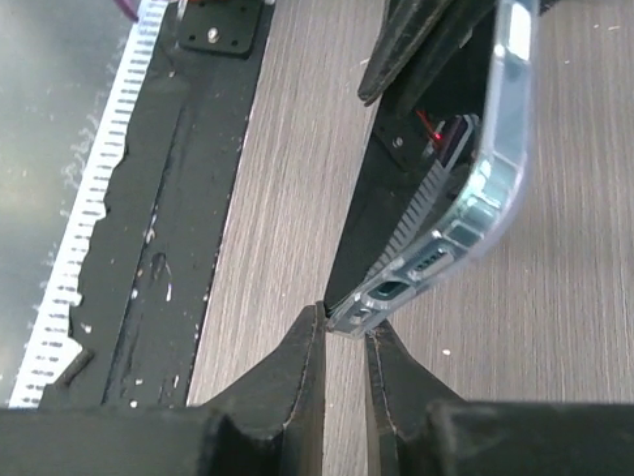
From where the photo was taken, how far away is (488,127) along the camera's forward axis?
92mm

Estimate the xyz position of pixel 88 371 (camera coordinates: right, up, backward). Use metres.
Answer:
(-0.170, -0.100, -0.388)

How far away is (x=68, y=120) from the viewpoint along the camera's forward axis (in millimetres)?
470

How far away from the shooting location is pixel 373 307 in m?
0.121

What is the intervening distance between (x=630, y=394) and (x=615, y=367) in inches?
0.89

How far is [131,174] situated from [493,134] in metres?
0.404

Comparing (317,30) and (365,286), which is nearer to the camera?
(365,286)

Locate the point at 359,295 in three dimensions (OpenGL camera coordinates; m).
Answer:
(0.010, -0.014, -0.120)

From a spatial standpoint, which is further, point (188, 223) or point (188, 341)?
point (188, 223)

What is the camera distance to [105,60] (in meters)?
0.492

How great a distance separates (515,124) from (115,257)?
382mm

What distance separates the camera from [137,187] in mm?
442

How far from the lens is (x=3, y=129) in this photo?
469 millimetres

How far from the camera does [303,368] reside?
0.098 meters

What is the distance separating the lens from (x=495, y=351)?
381 millimetres

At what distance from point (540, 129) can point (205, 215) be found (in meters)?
0.304

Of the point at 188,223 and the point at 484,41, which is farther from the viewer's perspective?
the point at 188,223
